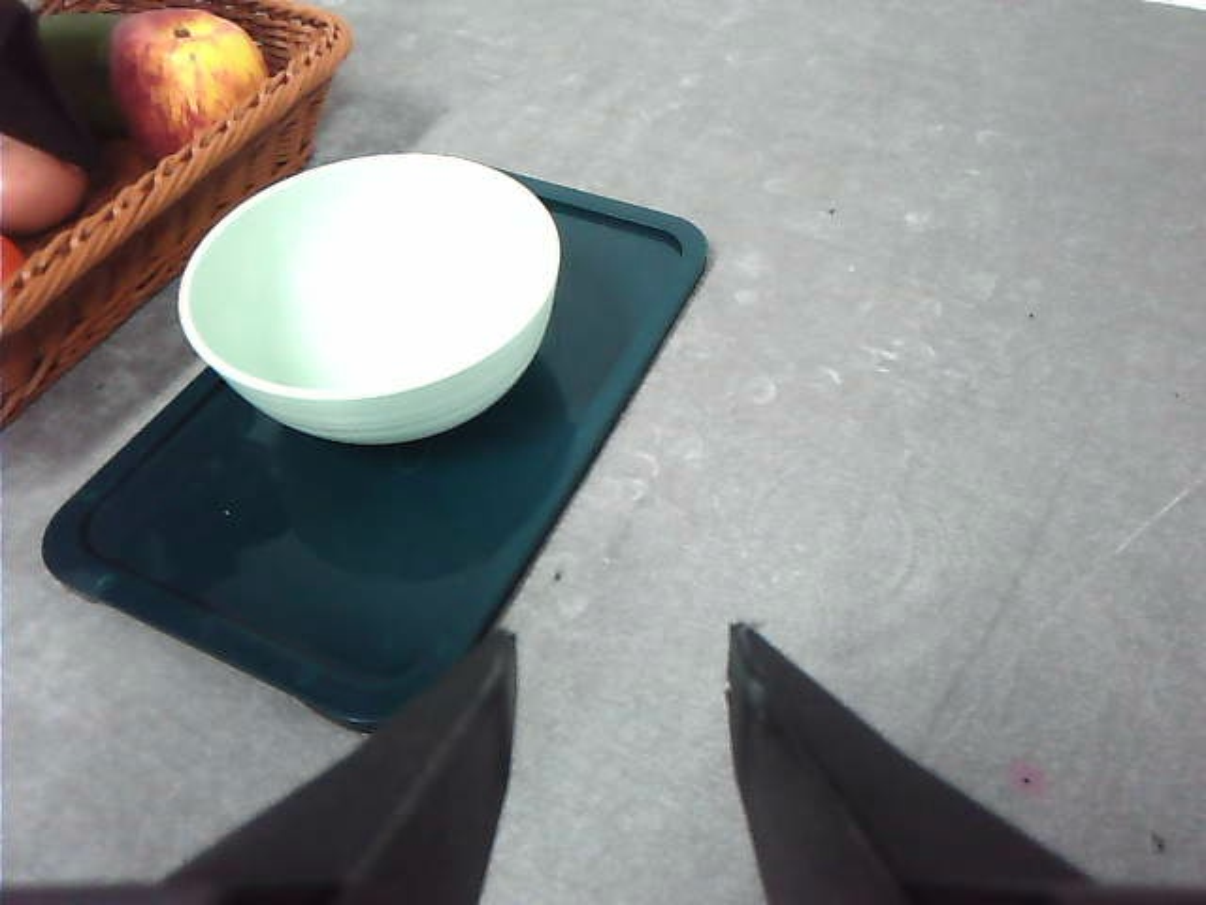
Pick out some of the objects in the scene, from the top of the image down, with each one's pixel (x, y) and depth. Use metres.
1. dark green vegetable: [76, 48], 0.394 m
2. brown wicker basket: [142, 219], 0.334 m
3. red tomato: [12, 259], 0.335 m
4. light green bowl: [385, 298], 0.350 m
5. dark green tray: [345, 579], 0.294 m

